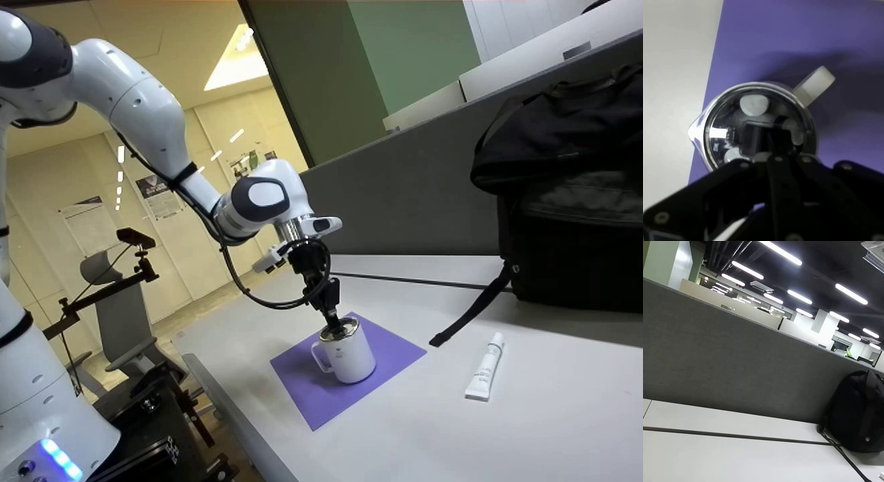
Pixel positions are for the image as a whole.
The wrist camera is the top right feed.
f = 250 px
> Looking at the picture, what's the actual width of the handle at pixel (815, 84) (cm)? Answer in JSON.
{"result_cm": 1.7}
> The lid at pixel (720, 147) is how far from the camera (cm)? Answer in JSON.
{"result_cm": 18.9}
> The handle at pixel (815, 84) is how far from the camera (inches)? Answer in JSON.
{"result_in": 6.9}
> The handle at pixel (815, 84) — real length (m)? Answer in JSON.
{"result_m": 0.030}
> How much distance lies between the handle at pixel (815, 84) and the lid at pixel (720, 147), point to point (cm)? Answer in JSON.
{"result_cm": 8.5}
